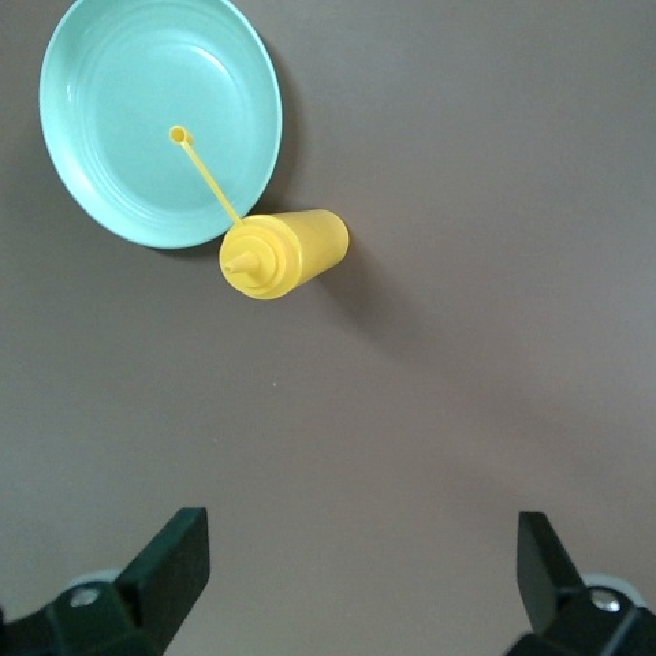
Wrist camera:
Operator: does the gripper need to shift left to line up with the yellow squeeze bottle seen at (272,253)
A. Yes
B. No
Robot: A
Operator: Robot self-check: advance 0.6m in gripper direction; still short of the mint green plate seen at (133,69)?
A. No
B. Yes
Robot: A
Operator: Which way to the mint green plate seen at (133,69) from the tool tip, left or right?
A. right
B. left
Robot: B
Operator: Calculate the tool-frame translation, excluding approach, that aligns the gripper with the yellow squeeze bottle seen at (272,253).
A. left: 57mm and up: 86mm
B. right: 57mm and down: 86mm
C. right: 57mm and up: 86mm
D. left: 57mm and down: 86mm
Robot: A
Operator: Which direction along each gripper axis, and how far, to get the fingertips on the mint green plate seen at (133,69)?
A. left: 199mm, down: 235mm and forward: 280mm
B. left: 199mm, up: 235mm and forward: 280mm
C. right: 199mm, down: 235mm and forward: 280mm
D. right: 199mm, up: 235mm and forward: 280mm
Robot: B
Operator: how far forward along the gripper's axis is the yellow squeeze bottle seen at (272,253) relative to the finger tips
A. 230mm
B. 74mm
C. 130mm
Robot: C
